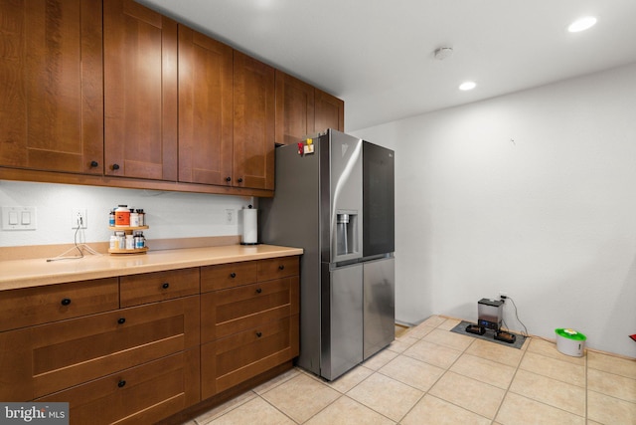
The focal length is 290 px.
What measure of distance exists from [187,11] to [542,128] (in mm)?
3224

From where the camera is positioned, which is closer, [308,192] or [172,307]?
[172,307]

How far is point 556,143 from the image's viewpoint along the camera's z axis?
2.76 metres

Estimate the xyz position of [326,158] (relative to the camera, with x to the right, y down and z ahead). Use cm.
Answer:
(6, -39, 211)

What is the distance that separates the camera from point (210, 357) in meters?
1.73

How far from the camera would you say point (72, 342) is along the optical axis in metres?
1.27

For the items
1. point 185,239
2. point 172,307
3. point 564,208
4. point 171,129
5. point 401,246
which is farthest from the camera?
point 401,246

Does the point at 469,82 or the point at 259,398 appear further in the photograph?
the point at 469,82

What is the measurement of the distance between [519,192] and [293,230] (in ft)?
7.81

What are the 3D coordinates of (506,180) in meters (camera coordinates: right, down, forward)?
(1.99, -0.34, 3.05)

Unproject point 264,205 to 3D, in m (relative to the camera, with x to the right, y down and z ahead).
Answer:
(-0.47, -0.06, 2.58)

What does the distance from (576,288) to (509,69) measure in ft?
6.80

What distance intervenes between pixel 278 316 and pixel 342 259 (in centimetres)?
62

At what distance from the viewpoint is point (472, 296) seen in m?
3.27

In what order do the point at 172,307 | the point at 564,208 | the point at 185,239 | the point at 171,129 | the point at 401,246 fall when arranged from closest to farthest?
the point at 172,307
the point at 171,129
the point at 185,239
the point at 564,208
the point at 401,246

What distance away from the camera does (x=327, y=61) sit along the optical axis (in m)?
2.40

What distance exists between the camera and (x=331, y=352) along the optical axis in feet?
6.86

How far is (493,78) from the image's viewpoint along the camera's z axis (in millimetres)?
2686

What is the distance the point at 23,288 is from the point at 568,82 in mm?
4143

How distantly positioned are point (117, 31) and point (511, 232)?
12.0ft

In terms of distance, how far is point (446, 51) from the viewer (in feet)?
7.27

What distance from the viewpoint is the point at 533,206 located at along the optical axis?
2887 millimetres

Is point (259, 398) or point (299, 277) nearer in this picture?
point (259, 398)
